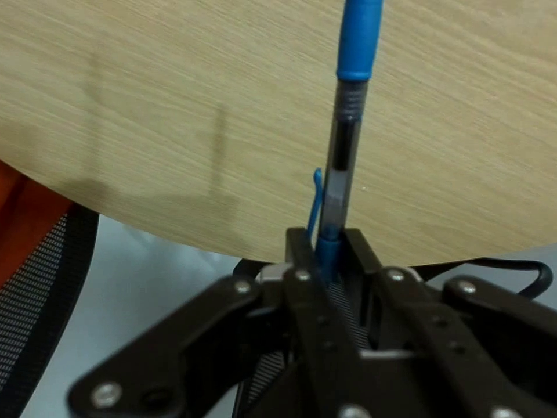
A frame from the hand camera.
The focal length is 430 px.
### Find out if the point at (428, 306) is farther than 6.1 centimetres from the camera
yes

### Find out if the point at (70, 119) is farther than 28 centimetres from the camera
yes

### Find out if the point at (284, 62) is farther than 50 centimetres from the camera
no

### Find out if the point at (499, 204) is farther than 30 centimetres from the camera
yes

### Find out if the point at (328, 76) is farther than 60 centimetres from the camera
no

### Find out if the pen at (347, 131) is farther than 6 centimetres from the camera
yes

